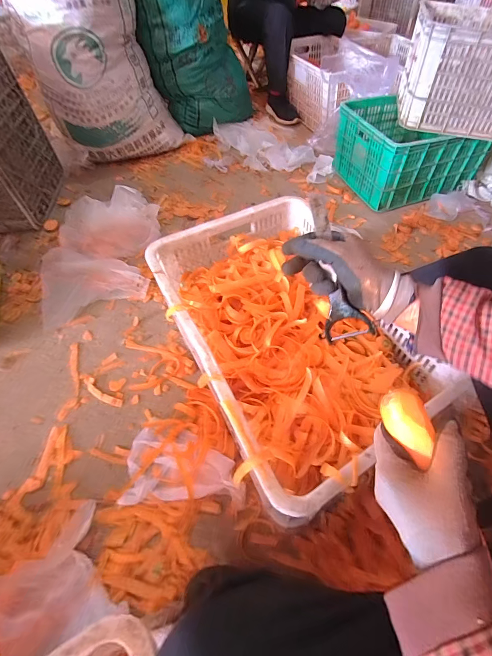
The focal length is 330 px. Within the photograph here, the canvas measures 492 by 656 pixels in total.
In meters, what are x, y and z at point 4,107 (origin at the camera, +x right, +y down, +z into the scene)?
(-0.650, -0.624, 0.937)

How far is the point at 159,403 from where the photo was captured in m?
0.786

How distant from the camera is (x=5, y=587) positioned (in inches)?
24.04

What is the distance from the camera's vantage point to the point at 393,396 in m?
0.306

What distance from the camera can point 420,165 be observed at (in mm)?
913

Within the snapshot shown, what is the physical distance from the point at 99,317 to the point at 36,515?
40.0 centimetres

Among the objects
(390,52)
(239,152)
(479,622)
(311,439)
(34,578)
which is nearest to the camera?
(479,622)

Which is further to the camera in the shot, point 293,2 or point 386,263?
point 293,2

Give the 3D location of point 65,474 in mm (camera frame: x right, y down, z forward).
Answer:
(-309, 245, 730)

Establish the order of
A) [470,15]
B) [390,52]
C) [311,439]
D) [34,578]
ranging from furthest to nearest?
1. [390,52]
2. [470,15]
3. [34,578]
4. [311,439]

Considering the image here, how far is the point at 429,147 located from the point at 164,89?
3.388ft

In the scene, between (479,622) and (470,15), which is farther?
(470,15)

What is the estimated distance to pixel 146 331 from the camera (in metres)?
0.880

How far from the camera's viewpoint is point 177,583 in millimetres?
628

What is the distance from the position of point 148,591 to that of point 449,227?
1166 mm

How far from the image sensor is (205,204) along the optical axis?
3.656 feet

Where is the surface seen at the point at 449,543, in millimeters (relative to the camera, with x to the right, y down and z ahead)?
(150, 150, 247)

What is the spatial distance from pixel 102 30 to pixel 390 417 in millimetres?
1331

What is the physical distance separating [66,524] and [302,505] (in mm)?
460

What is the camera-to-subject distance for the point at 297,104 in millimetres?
1385

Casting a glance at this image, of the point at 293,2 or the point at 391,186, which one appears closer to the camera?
the point at 391,186

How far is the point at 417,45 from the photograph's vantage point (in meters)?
0.779

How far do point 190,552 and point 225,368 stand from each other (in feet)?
0.990
